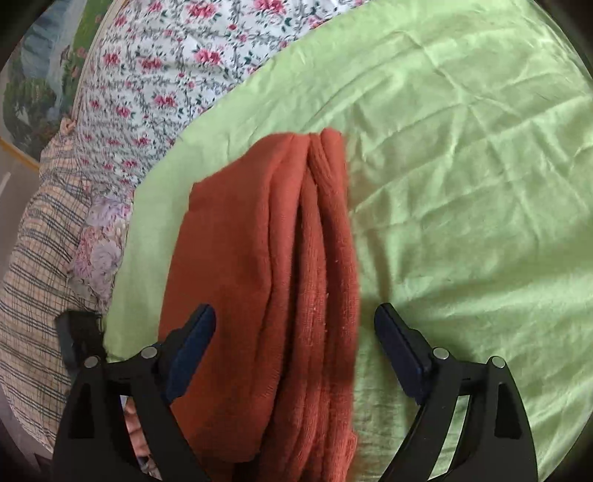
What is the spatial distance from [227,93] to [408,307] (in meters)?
0.421

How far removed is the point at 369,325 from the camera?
10.6 centimetres

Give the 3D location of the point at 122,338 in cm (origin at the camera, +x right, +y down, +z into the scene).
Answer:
(-40.9, 20.9, 40.3)

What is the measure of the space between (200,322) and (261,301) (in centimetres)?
3.5

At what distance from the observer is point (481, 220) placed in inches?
3.21

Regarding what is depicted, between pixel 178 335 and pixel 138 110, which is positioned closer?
pixel 178 335

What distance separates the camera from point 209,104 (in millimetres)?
358

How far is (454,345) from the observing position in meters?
0.074

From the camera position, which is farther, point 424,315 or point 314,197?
point 314,197

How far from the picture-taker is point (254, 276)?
12.5 cm

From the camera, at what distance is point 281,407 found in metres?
0.092

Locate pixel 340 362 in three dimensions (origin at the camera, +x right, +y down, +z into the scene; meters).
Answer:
(0.022, 0.053, 0.099)

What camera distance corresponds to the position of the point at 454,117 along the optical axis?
0.102 metres

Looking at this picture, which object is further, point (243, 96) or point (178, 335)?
point (243, 96)

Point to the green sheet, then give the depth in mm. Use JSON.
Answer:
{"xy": [463, 167], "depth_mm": 93}

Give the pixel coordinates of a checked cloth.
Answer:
(33, 267)

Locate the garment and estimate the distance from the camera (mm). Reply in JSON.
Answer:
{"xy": [267, 278], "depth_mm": 121}

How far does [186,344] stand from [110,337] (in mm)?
657

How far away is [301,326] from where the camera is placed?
0.352ft

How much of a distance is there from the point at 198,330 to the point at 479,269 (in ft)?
0.422

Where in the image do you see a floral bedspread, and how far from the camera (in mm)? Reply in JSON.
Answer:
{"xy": [159, 74], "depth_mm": 278}
